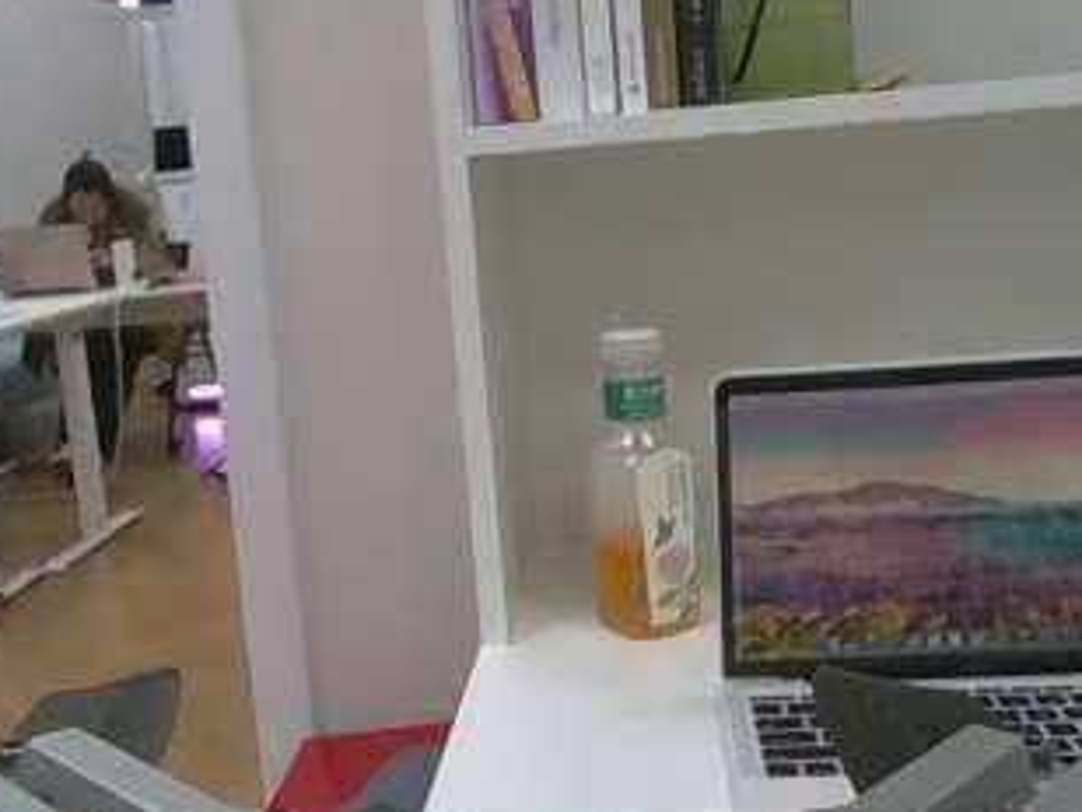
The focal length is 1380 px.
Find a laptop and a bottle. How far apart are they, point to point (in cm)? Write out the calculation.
Laptop: pixel (1017, 519), depth ≈ 73.0 cm
Bottle: pixel (628, 491), depth ≈ 89.7 cm
Offset in the image plane ≈ 18.4 cm
Depth offset = 89.7 − 73.0 = 16.7 cm
Total distance = √(offset in the image plane² + depth offset²) = √(18.4² + 16.7²) = 24.8 cm
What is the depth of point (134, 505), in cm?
450.2
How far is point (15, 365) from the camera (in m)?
5.17
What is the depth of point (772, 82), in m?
0.94
